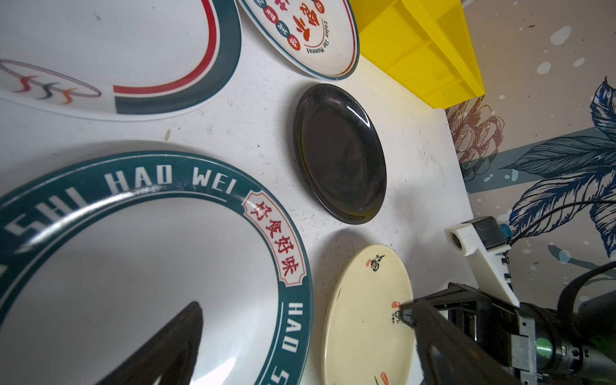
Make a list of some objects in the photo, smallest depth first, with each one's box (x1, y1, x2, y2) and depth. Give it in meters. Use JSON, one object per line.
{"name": "white plate", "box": [0, 151, 312, 385], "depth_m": 0.108}
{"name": "white plate", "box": [0, 0, 241, 120], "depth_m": 0.131}
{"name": "black plate", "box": [293, 84, 386, 224], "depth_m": 0.254}
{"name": "white plate", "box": [238, 0, 360, 80], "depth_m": 0.277}
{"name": "yellow plastic bin", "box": [350, 0, 485, 109], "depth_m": 0.329}

